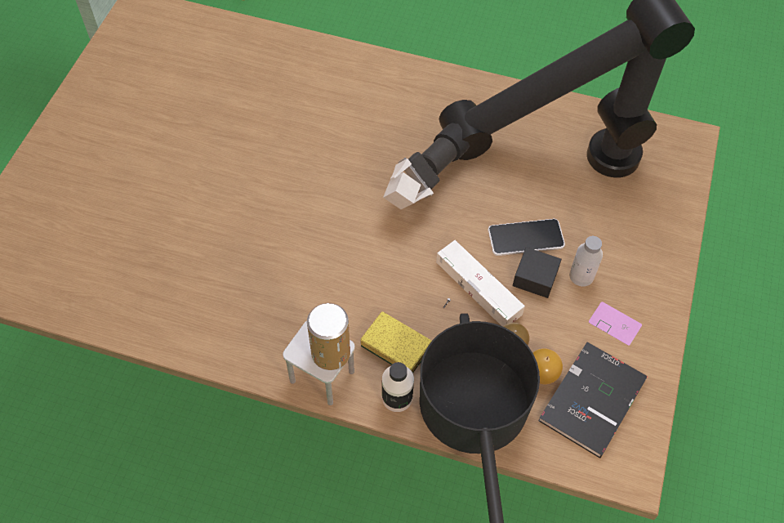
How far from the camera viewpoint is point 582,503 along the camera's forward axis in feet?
7.667

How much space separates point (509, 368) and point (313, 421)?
919mm

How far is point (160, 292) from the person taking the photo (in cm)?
174.1

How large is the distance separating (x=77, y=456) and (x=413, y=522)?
0.889 metres

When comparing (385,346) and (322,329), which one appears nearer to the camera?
(322,329)

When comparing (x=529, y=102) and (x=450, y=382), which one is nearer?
(x=450, y=382)

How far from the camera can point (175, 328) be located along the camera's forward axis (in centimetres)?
170.2

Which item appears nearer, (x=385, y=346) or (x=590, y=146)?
(x=385, y=346)

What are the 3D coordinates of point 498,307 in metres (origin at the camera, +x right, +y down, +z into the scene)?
(0.196, 0.085, 1.691)

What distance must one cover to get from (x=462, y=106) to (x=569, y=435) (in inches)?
27.49

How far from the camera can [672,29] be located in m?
1.552

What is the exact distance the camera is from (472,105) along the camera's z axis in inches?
74.25

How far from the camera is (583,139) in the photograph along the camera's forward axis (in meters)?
1.947

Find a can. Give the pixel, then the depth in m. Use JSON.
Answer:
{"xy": [329, 336], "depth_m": 1.440}

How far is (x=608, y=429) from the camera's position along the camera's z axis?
5.220ft

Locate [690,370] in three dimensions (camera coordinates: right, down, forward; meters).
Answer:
(0.823, 0.301, 2.535)

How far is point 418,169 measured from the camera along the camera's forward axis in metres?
1.787

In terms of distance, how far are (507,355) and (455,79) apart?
694mm

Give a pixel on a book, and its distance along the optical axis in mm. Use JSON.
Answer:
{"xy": [593, 400], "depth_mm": 1619}
